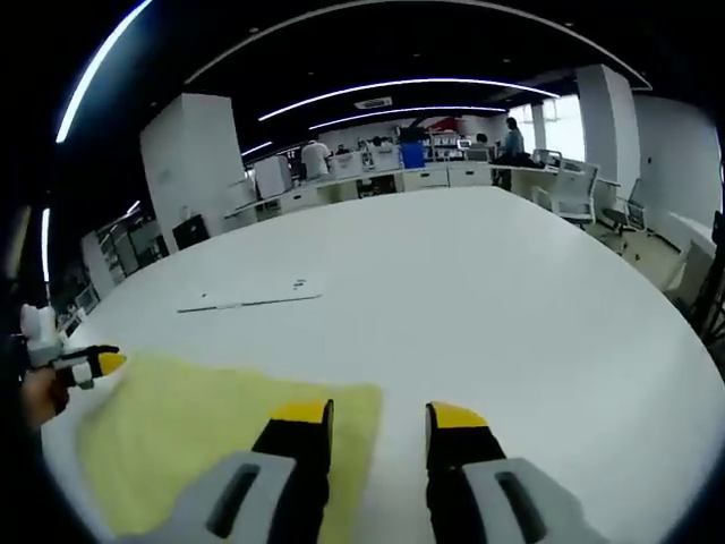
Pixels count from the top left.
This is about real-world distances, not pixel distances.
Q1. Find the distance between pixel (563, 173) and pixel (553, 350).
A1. 2.085 meters.

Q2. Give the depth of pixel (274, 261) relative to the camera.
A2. 0.405 meters.

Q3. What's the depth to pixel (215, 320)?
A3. 0.267 meters.

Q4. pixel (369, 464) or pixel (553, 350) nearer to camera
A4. Pixel (369, 464).

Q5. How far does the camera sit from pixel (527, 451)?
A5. 0.086 meters.

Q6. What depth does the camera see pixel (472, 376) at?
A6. 0.142 meters.

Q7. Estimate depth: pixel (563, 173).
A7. 1.310 meters.

